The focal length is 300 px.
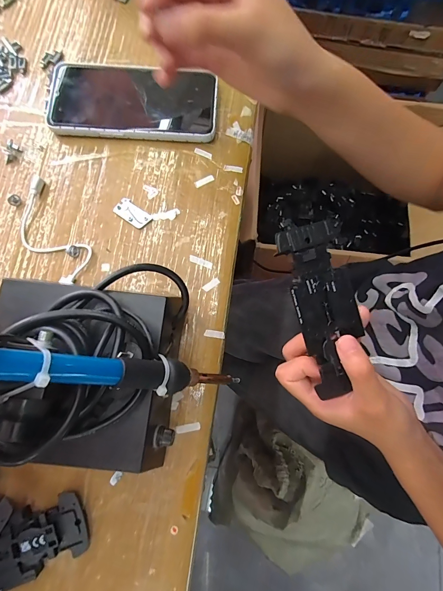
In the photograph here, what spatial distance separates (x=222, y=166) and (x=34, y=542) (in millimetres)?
350

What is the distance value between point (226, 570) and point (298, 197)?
126.3 centimetres

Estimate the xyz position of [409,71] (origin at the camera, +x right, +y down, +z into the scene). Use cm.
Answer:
(46.1, -55.0, 73.1)

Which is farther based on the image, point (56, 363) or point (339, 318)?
point (339, 318)

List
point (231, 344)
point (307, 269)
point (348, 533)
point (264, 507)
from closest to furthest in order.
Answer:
1. point (307, 269)
2. point (231, 344)
3. point (264, 507)
4. point (348, 533)

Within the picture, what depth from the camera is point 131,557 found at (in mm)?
232

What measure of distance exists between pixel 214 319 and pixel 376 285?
26.5 centimetres

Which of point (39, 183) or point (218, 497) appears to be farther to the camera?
point (218, 497)

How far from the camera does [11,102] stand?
310 millimetres

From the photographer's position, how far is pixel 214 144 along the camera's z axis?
304 mm

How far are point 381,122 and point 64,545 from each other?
0.423m

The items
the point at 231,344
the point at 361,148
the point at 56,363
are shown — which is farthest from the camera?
the point at 231,344

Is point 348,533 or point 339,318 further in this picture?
point 348,533

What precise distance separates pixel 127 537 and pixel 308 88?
1.203 feet

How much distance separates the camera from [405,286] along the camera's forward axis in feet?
1.220

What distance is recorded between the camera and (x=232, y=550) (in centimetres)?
100.9

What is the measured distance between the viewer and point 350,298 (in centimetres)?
22.0

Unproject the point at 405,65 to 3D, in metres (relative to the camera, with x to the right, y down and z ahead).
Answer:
(0.445, -0.555, 0.721)

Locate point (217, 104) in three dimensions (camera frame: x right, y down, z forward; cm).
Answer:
(-0.4, -19.8, 31.0)

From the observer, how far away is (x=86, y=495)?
0.784 ft

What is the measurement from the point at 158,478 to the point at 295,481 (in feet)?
1.635

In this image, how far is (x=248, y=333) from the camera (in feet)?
1.569

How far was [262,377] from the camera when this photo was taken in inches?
19.28
